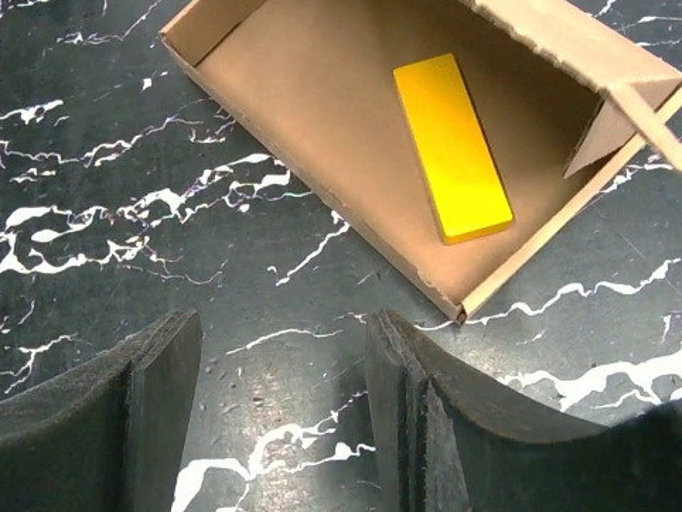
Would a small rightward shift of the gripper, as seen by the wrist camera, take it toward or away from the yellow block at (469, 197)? toward
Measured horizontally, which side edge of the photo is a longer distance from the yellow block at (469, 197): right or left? left
